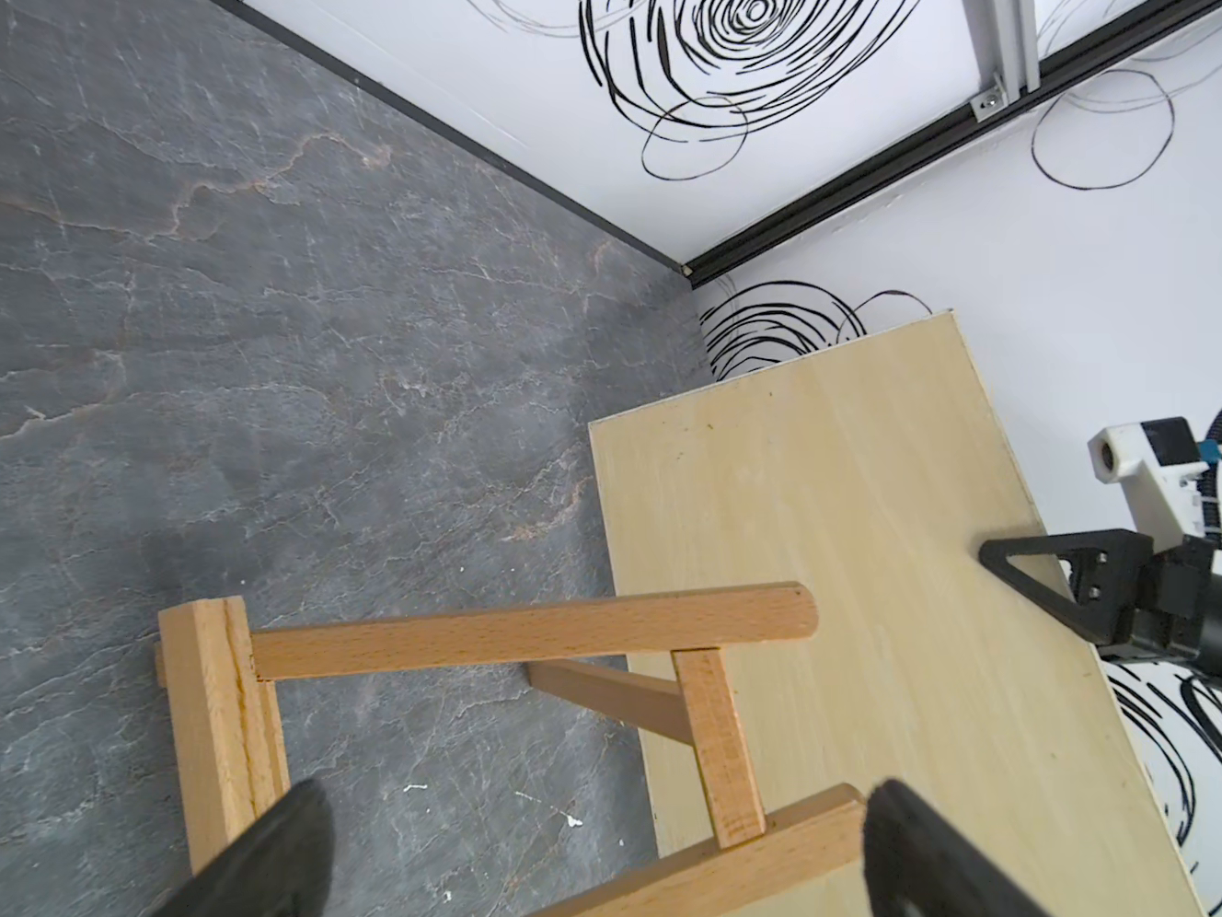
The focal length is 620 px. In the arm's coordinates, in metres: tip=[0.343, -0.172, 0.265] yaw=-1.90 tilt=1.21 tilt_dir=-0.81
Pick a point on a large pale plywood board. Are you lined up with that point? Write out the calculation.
Large pale plywood board: pixel (832, 472)
Where the gripper would land if lowered straight down: (82, 814)
Error right in the picture ≈ 0.349 m
Error up in the picture ≈ 0.210 m
Picture right, in the arm's axes = (cos(yaw), sin(yaw)) = (cos(-1.90), sin(-1.90)) = (-0.323, -0.946)
Picture up, in the arm's axes = (-sin(yaw), cos(yaw)) = (0.946, -0.323)
Move = error right × picture right + error up × picture up = 0.349 × (-0.323, -0.946) + 0.210 × (0.946, -0.323) = (0.086, -0.398) m
Goal = tip + move = (0.343, -0.172) + (0.086, -0.398) = (0.429, -0.570) m
Length of the move = √(0.086² + (-0.398)²) = 0.407 m
Lined up (within 0.02 m)? 0.407 ≥ 0.02, so no
